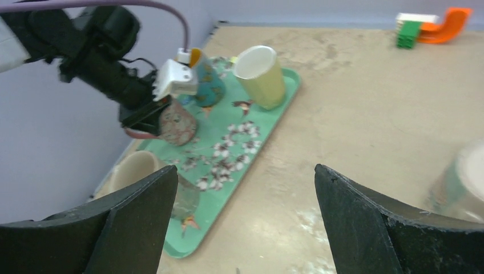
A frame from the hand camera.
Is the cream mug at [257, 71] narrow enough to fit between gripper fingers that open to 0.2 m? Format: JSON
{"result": true}
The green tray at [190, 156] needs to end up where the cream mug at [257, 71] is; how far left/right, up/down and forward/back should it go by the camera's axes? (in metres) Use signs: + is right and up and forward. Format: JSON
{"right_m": 0.145, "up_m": 0.167, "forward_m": -0.085}
